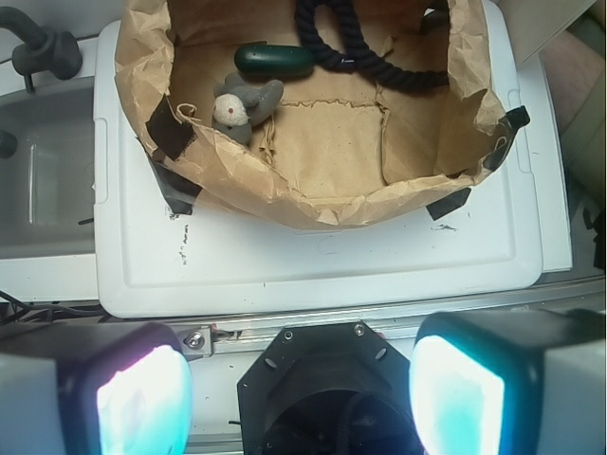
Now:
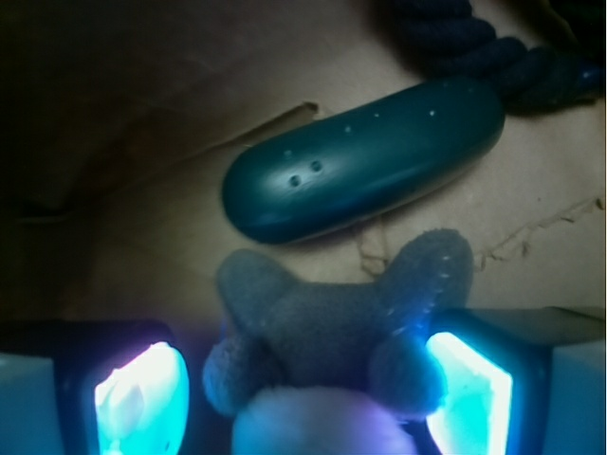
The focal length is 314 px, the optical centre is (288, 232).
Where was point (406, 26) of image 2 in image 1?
[299, 31]
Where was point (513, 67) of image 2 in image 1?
[323, 52]
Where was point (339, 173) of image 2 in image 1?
[264, 57]
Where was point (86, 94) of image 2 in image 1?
[206, 13]
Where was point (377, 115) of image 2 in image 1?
[278, 48]
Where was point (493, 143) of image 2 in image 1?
[307, 68]
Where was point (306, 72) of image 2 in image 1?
[270, 34]
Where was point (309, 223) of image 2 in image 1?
[253, 67]
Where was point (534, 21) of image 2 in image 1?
[343, 43]
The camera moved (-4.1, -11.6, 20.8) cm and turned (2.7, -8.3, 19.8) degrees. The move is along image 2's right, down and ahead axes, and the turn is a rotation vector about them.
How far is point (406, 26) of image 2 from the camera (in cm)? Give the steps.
Match in image 1: (299, 31)
Lens distortion: too large to triangulate
Depth by eye ≈ 7.8 cm
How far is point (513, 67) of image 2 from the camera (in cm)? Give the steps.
Match in image 1: (323, 52)
Lens distortion: too large to triangulate
Depth by eye ≈ 7.4 cm
